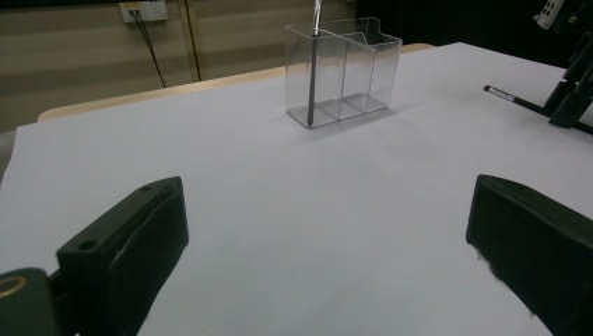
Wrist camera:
Operator: Measured from the camera, is the spot at (298, 248) farther than the spot at (108, 38)? Reply YES or NO.
Robot: NO
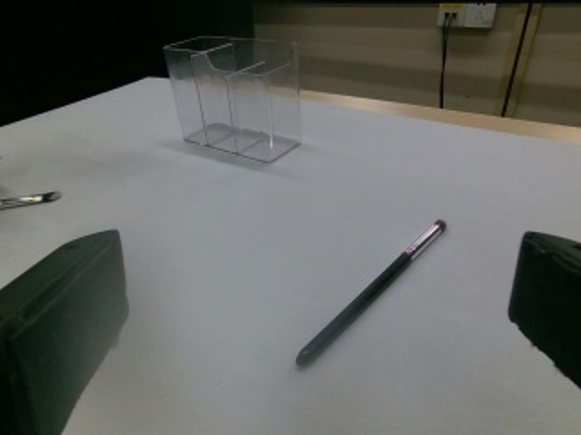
Operator: Measured from the camera, is the spot at (485, 338) farther than the spot at (478, 234)? Reply YES or NO.
Robot: NO
